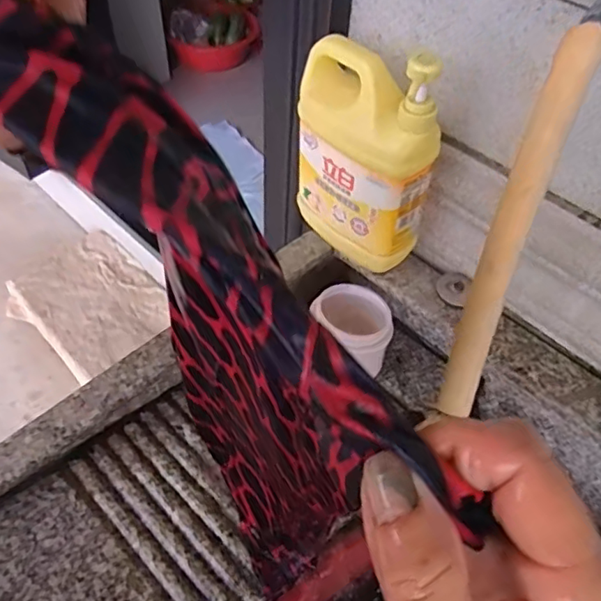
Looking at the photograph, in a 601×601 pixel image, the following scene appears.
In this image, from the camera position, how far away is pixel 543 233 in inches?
20.26

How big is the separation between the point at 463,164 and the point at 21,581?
0.535 metres

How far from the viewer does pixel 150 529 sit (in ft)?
1.625

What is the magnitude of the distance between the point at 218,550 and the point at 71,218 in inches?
55.97

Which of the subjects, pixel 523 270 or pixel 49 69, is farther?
pixel 523 270

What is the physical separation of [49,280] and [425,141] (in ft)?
3.977

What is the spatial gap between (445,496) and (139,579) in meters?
0.398

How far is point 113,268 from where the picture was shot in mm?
1445

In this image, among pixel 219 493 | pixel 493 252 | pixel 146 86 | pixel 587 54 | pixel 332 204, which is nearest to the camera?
pixel 146 86

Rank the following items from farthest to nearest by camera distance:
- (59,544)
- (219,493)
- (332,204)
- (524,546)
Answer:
1. (332,204)
2. (219,493)
3. (59,544)
4. (524,546)

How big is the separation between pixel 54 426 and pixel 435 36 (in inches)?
19.23

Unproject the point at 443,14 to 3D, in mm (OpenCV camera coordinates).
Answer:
(126, -251, 493)

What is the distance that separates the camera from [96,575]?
0.460 meters

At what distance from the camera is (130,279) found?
144.5cm

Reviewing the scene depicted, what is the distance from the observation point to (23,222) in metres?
1.688

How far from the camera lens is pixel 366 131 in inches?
20.36

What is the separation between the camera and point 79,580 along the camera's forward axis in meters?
0.456

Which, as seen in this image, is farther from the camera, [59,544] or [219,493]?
[219,493]

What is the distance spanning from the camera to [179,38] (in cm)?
177.4

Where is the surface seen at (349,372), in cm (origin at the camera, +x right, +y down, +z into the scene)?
(1.3, 1.9, 14.9)

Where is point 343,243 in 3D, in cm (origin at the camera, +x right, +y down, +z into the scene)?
(4.9, -6.5, 63.7)

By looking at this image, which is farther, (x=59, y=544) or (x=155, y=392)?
(x=155, y=392)

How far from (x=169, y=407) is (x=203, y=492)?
0.335 ft
